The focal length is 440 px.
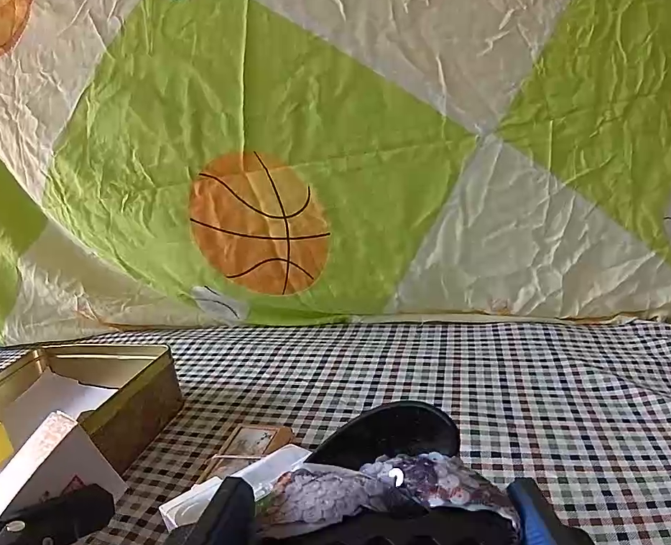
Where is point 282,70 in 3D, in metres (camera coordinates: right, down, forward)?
(-0.058, -0.215, 0.427)

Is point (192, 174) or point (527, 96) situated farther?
point (192, 174)

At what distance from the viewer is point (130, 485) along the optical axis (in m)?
0.247

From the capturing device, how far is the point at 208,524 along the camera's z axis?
0.083 m

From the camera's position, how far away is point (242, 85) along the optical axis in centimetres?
43.3

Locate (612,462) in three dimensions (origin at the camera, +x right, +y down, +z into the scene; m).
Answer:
(0.179, 0.115, 0.224)

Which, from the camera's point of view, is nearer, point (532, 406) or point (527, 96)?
point (532, 406)

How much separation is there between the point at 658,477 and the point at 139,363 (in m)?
0.421

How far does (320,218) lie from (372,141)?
0.312ft

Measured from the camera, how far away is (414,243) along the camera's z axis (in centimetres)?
45.2

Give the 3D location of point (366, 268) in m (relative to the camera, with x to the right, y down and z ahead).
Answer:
(0.032, -0.005, 0.463)

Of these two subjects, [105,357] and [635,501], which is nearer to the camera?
[635,501]

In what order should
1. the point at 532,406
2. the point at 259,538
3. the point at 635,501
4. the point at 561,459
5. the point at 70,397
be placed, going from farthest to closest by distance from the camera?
the point at 70,397 > the point at 532,406 > the point at 561,459 > the point at 635,501 > the point at 259,538

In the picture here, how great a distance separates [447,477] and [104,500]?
13.2 centimetres

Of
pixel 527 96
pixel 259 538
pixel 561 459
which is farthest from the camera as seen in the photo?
pixel 527 96

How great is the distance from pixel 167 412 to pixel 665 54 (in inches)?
25.04

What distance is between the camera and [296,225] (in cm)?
46.0

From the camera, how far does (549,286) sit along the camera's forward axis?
1.447 ft

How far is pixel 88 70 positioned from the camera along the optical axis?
0.441 metres

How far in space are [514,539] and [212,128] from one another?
459 mm

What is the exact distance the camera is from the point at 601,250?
0.423 m

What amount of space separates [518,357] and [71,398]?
1.435 feet

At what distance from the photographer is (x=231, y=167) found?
45.4 cm
